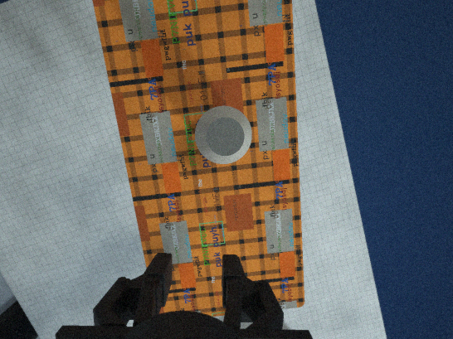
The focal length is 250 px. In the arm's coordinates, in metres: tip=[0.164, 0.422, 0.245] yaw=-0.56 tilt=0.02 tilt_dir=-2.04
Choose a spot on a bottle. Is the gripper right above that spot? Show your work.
Bottle: at (223, 134)
Spot straight below the gripper: (205, 199)
Offset right in the image ≈ 0.016 m
Offset up in the image ≈ 0.093 m
Image right, in the arm's axes = (cos(yaw), sin(yaw)) = (cos(-0.56), sin(-0.56)) = (0.847, -0.531)
Image up, in the arm's axes = (-sin(yaw), cos(yaw)) = (0.531, 0.847)
Move = offset right × image right + offset up × image up = 0.016 × (0.847, -0.531) + 0.093 × (0.531, 0.847) = (0.063, 0.070) m
Goal = tip + move = (0.164, 0.422) + (0.063, 0.070) = (0.227, 0.492) m
Length of the move = √(0.063² + 0.070²) = 0.094 m
Lined up (within 0.02 m)? 0.094 ≥ 0.02, so no
